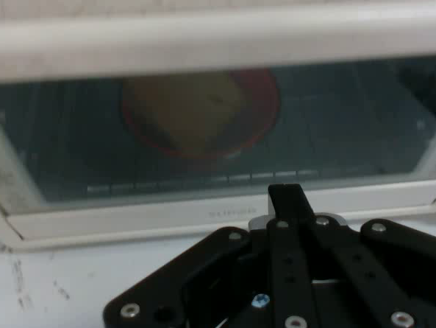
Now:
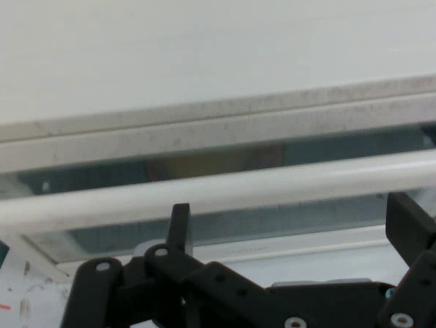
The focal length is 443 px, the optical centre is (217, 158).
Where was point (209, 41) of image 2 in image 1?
out of view
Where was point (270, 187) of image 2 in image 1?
[274, 27]
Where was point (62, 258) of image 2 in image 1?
[15, 207]
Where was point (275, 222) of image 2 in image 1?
[267, 174]
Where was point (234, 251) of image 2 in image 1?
[220, 212]
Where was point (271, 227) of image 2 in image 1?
[263, 179]
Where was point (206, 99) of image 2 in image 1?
out of view
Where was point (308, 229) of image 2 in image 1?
[305, 184]
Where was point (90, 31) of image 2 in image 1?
out of view
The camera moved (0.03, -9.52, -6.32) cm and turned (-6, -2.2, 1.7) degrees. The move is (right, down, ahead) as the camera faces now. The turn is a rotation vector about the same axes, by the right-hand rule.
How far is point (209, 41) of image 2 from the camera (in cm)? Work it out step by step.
In image 1: out of view, so can't triangulate
Depth by eye ≈ 28.5 cm
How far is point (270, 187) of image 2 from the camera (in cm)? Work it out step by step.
In image 1: (274, 27)
Lens distortion: small
Without the rotation = (274, 27) rotated by (6, 2.2, -1.7) degrees = (289, -28)
Parallax in y = -28 − 187 = -215 px
Pixels from centre = -28 − 158 = -186 px
Depth = (focal length × move down − pixels from centre × move ahead) / parallax = (443 × (-9.52) − (-186) × (-6.32)) / (-215) = (-4217.36 − 1175.52) / (-215) = -5392.88 / (-215) = 25.1 cm
